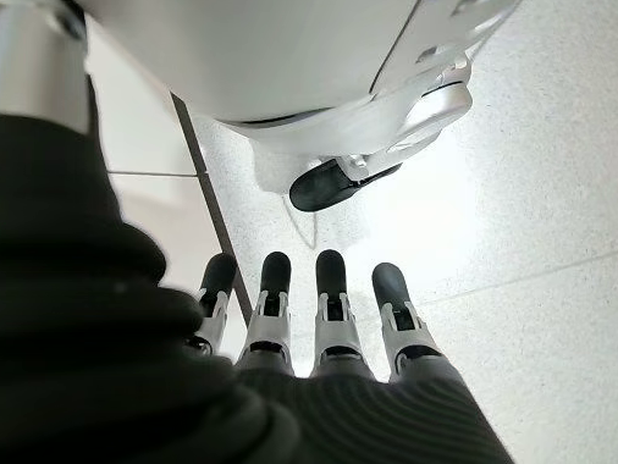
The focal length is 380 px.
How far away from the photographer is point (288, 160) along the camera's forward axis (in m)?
0.615

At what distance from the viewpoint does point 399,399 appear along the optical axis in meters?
0.075

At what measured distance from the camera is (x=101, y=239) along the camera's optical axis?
0.192 ft

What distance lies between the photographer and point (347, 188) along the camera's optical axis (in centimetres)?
57.2

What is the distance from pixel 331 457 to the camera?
2.38 inches

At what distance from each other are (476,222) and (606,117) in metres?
0.226

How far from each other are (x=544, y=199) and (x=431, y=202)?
0.153m

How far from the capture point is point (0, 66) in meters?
0.060

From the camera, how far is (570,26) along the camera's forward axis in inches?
21.58

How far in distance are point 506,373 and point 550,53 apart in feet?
1.536

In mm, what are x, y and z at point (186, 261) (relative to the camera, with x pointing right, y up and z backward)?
(-144, -34, -450)

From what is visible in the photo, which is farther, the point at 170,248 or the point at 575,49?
the point at 575,49

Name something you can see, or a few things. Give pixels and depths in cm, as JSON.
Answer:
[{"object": "pale floor", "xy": [589, 161], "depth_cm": 56.8}]

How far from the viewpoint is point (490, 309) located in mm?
607

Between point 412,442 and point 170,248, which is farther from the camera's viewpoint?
point 170,248

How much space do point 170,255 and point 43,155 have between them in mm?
383

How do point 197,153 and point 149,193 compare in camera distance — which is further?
point 197,153

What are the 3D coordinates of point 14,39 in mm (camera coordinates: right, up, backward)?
(-51, 34, -63)
